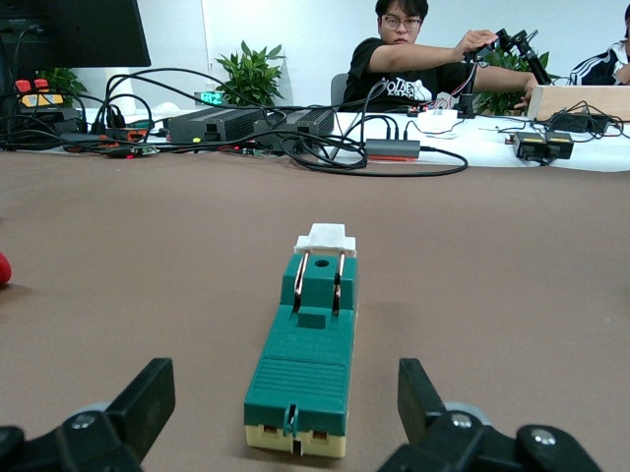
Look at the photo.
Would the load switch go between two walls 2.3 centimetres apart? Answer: nope
